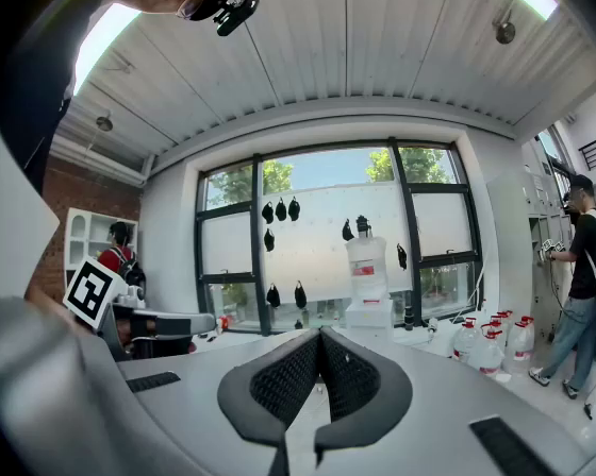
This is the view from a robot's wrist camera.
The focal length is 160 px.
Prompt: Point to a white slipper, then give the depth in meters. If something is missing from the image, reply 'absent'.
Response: absent

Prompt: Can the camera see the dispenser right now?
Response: yes

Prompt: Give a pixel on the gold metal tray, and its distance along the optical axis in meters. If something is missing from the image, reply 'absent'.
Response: absent

